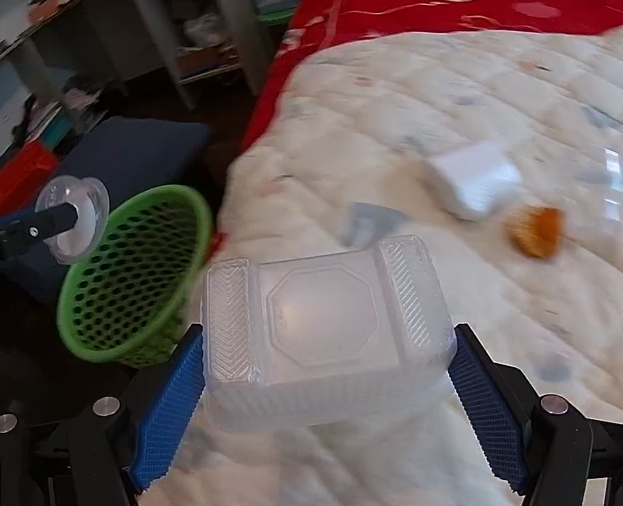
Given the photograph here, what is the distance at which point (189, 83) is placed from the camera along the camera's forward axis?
1595 millimetres

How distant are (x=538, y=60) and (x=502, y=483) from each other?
0.45m

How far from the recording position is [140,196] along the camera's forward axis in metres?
0.53

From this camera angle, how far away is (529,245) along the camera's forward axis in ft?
0.76

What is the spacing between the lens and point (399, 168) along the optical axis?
0.29m

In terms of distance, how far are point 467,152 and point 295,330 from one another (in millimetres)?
216

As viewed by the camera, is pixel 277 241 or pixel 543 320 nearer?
pixel 543 320

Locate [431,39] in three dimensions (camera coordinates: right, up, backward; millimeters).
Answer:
(159, 283, -435)

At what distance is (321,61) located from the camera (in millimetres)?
494

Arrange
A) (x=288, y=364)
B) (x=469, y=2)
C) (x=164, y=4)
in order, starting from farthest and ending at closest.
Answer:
(x=164, y=4) > (x=469, y=2) > (x=288, y=364)

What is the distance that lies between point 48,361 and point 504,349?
4.321 ft

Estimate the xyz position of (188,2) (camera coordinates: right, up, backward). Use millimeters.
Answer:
(-556, 1087, -1354)

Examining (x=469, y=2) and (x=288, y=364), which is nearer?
(x=288, y=364)

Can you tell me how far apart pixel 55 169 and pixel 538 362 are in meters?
0.96

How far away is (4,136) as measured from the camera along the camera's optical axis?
4.753 feet

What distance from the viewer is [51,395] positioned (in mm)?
932

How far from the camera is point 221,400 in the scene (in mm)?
103
